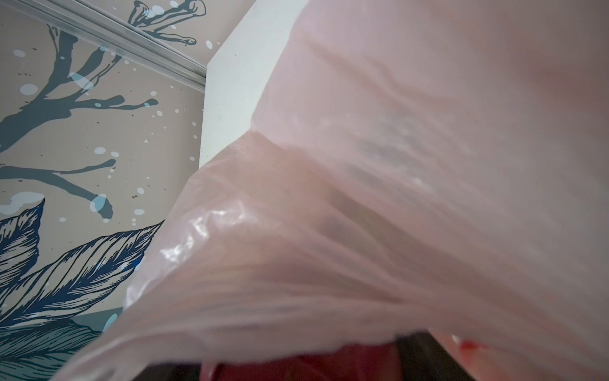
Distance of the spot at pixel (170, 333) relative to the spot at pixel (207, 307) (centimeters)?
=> 1.4
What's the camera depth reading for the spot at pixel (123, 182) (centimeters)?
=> 40.3
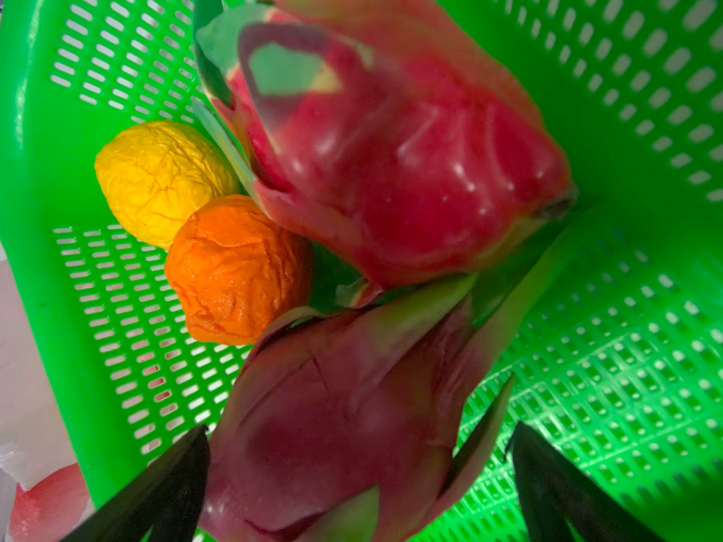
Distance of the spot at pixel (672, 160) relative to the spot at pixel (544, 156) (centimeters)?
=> 7.2
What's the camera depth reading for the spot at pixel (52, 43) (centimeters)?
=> 15.0
